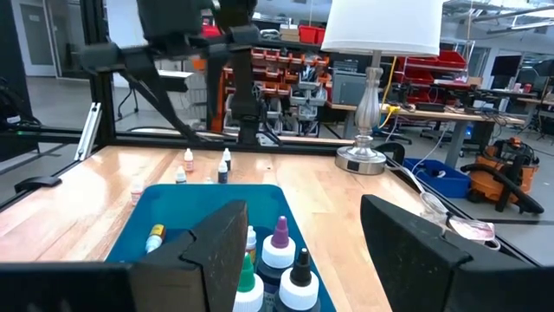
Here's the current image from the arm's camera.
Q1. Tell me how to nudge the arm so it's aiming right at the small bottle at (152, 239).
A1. left: 16.7 centimeters, then down: 16.4 centimeters

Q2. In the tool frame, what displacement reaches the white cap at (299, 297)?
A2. right: 0.4 centimeters, then down: 10.0 centimeters, then forward: 4.8 centimeters

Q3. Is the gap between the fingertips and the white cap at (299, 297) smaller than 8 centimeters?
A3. no

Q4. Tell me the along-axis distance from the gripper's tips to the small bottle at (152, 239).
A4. 19.5 centimeters

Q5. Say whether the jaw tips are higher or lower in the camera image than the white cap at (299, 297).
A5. higher

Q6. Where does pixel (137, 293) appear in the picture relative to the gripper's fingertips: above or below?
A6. below

